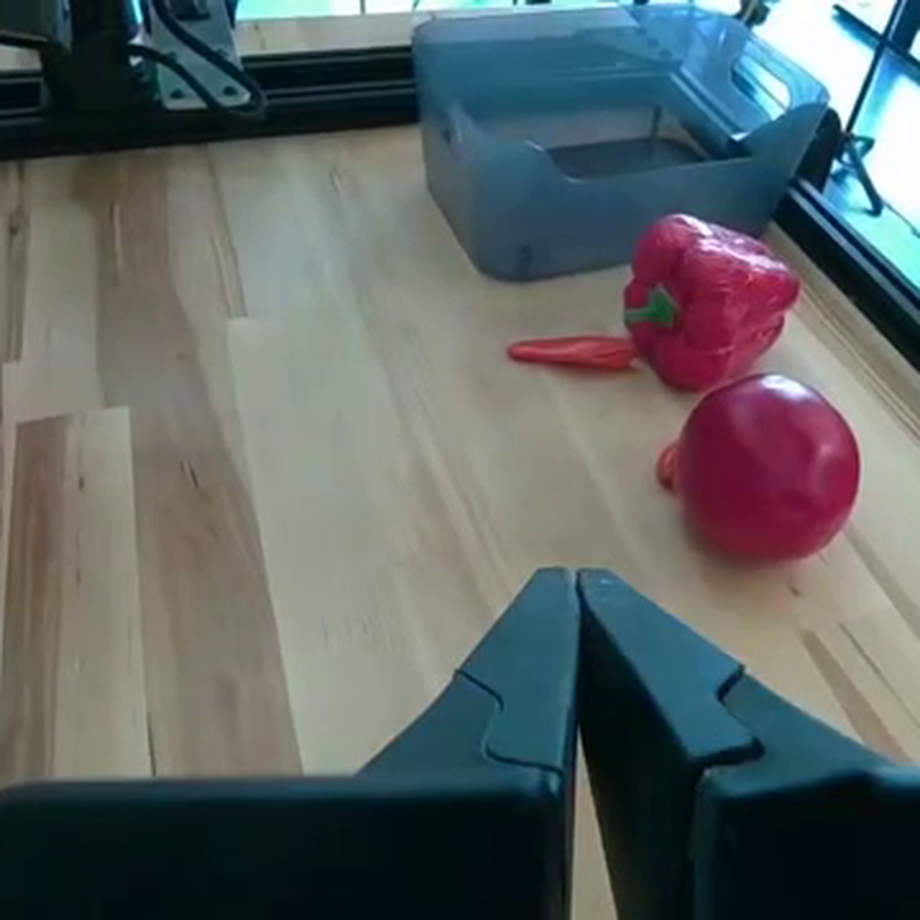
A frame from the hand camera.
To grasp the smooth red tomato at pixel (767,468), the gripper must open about 6 cm.
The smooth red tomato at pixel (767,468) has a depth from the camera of 29 cm.
